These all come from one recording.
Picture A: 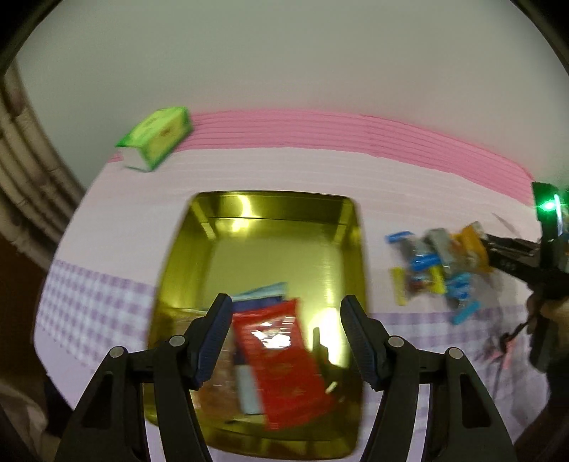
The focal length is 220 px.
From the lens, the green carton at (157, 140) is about 0.301 metres away.
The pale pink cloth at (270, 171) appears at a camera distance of 0.299 metres.
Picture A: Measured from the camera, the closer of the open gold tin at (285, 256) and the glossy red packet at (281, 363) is the glossy red packet.
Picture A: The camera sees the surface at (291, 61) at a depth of 0.307 metres.
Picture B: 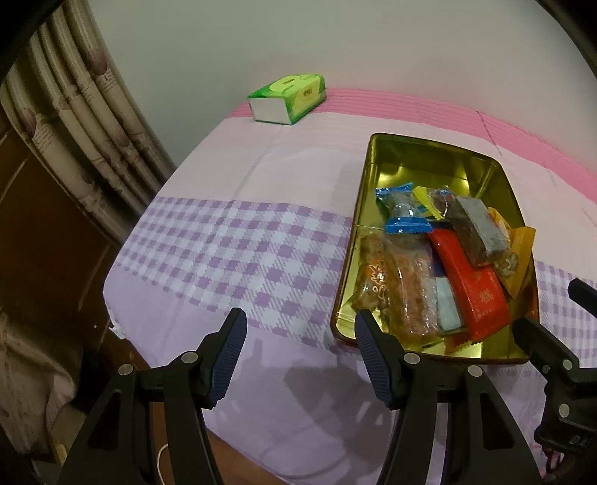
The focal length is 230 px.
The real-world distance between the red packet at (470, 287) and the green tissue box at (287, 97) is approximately 0.371 metres.
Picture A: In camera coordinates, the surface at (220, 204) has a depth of 0.232 metres.
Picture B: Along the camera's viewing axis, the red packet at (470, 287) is 0.147 metres out.
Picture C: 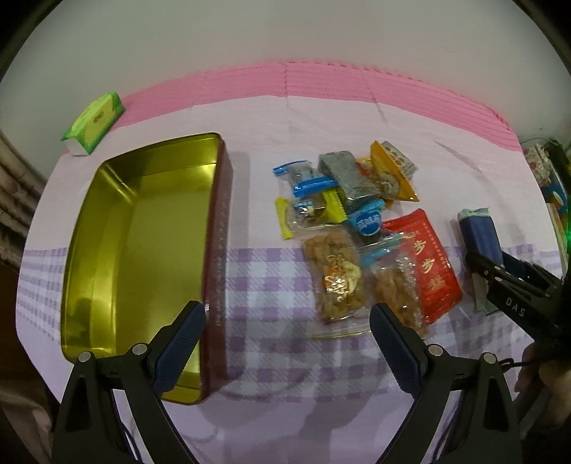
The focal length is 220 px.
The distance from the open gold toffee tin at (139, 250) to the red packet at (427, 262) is 0.288 metres.
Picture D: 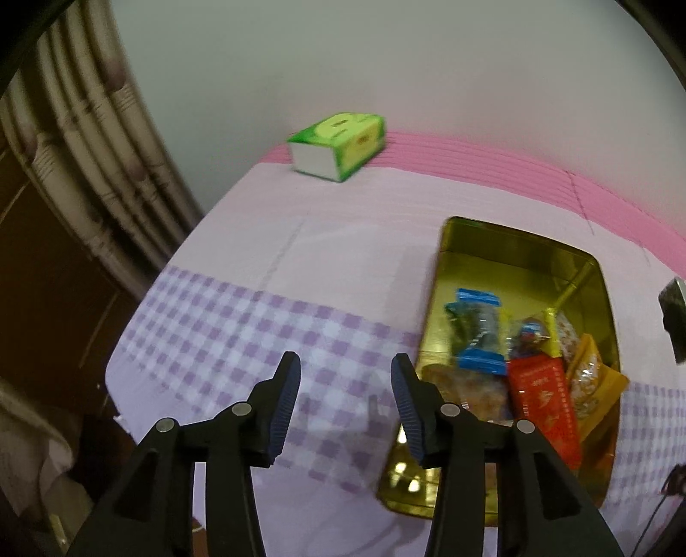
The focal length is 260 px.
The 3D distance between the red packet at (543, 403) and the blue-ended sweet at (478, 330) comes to 0.077 metres.
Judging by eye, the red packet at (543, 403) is 0.134 metres from the camera.
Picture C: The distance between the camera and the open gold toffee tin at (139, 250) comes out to 0.196 metres.
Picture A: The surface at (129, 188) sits 0.302 metres from the camera.
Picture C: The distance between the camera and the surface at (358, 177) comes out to 0.192 metres.
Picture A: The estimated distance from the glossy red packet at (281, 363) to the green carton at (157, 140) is 0.375 metres.
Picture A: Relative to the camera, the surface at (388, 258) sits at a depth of 0.225 metres.
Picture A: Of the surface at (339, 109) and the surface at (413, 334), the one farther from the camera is the surface at (339, 109).
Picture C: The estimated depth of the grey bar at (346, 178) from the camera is 0.191 metres.
